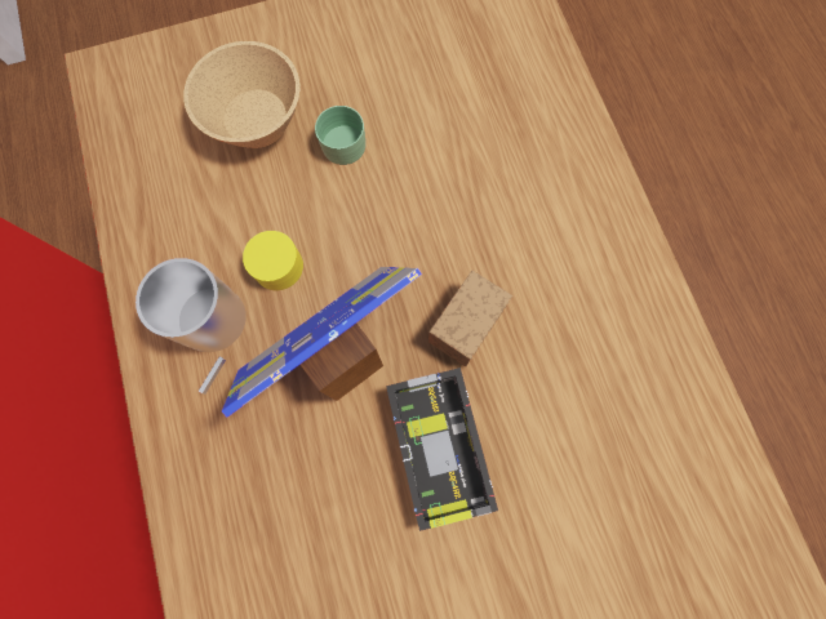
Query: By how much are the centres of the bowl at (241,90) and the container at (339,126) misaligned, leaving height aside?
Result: 9.2 cm
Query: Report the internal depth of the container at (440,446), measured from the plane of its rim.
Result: 2.6 cm
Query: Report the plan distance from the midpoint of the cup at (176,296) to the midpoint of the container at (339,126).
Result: 21.0 cm
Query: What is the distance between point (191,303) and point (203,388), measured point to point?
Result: 8.0 cm
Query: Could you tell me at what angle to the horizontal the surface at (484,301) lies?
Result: 0 degrees
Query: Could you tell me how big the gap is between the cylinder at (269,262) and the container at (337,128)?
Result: 9.2 cm
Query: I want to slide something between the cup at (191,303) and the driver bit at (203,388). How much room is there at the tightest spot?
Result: 0.6 cm
